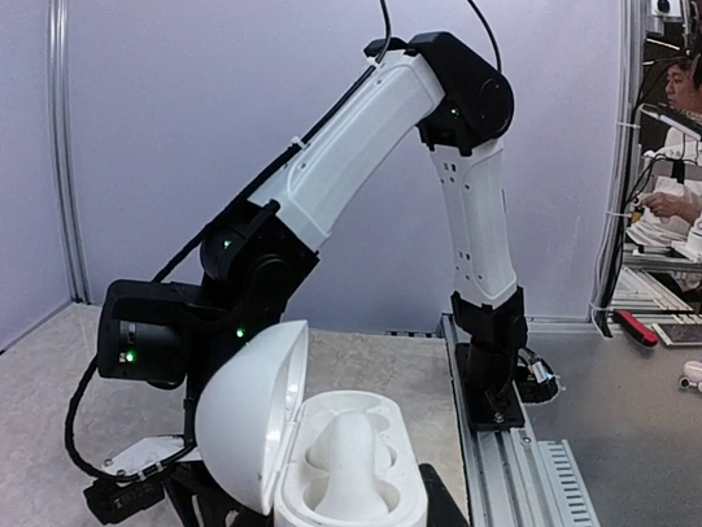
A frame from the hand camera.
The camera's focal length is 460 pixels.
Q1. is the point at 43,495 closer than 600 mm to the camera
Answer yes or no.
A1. yes

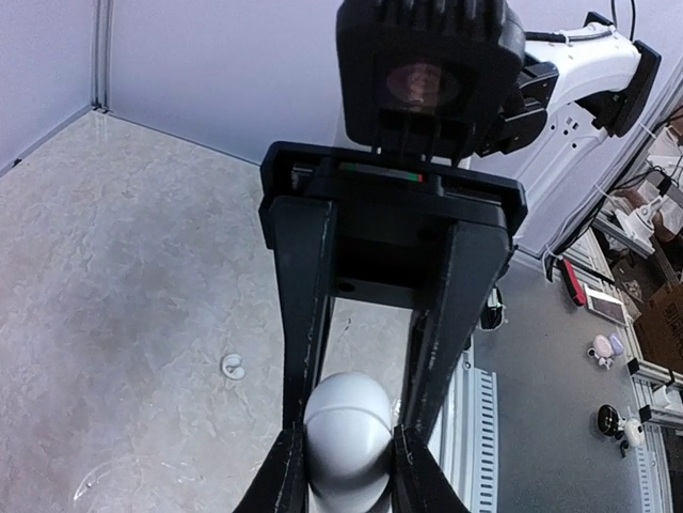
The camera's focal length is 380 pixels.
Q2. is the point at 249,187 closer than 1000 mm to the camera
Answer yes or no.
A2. yes

